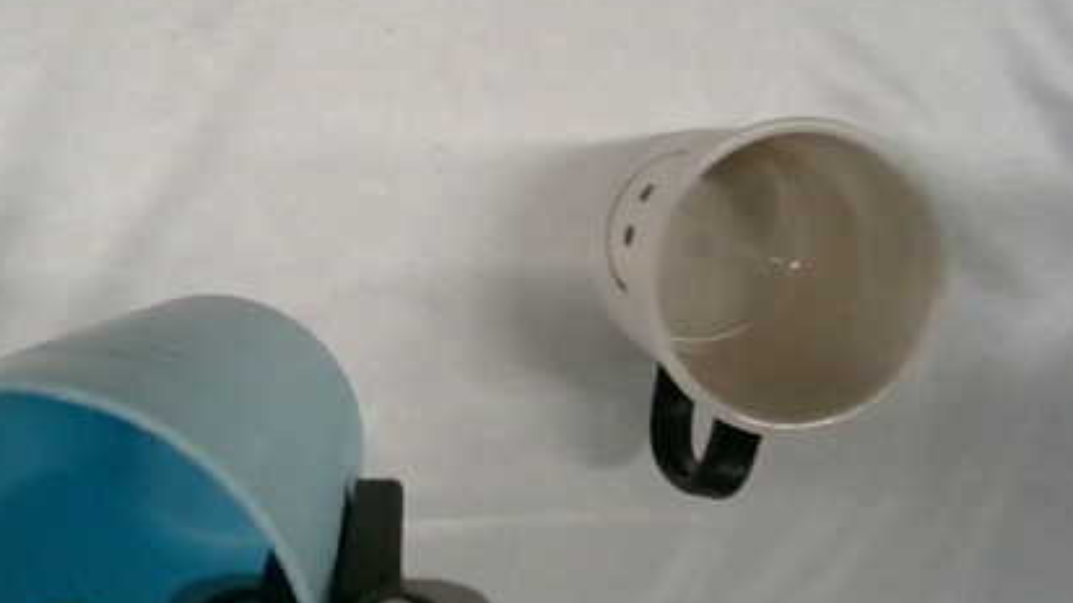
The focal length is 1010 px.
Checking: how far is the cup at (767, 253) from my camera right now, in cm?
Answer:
Roughly 37.8 cm.
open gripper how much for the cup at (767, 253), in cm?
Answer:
Roughly 9.6 cm.
